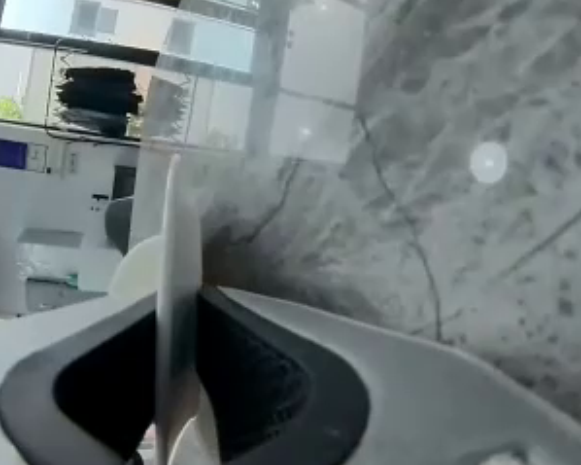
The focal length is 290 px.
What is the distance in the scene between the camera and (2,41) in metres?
1.674

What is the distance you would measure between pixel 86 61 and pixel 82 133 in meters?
0.857

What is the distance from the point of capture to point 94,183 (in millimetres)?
2642

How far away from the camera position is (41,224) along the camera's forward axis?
2.524 metres

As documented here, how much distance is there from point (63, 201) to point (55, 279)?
2.842 feet

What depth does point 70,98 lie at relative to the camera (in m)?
2.033

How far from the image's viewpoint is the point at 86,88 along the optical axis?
2.026 metres

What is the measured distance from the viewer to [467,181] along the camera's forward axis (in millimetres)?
127

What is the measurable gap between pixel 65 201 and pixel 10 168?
71.2 cm

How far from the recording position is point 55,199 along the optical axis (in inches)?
98.22

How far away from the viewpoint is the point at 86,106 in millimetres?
2126

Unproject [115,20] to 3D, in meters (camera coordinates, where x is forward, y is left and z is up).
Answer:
(2.283, 1.842, 2.316)

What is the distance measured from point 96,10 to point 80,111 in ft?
4.348

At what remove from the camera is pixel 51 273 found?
98.74 inches

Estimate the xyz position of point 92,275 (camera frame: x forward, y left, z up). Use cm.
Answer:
(268.8, 200.1, -56.0)

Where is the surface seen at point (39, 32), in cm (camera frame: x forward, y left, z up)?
(188.2, 262.1, 207.2)

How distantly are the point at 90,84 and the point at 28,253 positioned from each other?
1.902 meters
